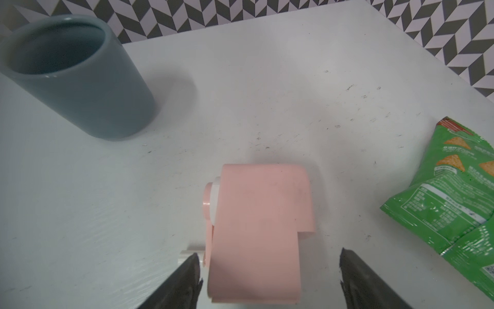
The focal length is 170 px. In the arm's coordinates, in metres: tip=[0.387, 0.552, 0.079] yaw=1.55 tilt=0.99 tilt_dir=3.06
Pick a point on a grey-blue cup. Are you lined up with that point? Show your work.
Grey-blue cup: pixel (88, 93)
Spot straight below the gripper: (265, 260)
Offset right in the picture ≈ -0.144 m
Offset up in the picture ≈ 0.111 m
Picture right, in the arm's axes = (cos(yaw), sin(yaw)) = (cos(1.55), sin(1.55)) = (0.021, 1.000)
Picture up, in the arm's axes = (-sin(yaw), cos(yaw)) = (-1.000, 0.021)
Move = offset right * picture right + offset up * picture up = -0.144 * (0.021, 1.000) + 0.111 * (-1.000, 0.021) = (-0.114, -0.142) m
Target = tip + move = (0.387, 0.552) + (-0.114, -0.142) = (0.273, 0.410) m
Distance to move = sqrt((-0.114)^2 + (-0.142)^2) = 0.182 m
Lined up (within 0.02 m)? 0.182 >= 0.02, so no
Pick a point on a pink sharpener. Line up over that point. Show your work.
Pink sharpener: pixel (259, 214)
Spot straight below the gripper: (265, 260)
Offset right in the picture ≈ -0.002 m
Offset up in the picture ≈ 0.023 m
Picture right, in the arm's axes = (cos(yaw), sin(yaw)) = (cos(1.55), sin(1.55)) = (0.021, 1.000)
Picture up, in the arm's axes = (-sin(yaw), cos(yaw)) = (-1.000, 0.021)
Move = offset right * picture right + offset up * picture up = -0.002 * (0.021, 1.000) + 0.023 * (-1.000, 0.021) = (-0.023, -0.002) m
Target = tip + move = (0.387, 0.552) + (-0.023, -0.002) = (0.364, 0.550) m
Distance to move = sqrt((-0.023)^2 + (-0.002)^2) = 0.023 m
Already lined up (within 0.02 m)? 0.023 >= 0.02, so no
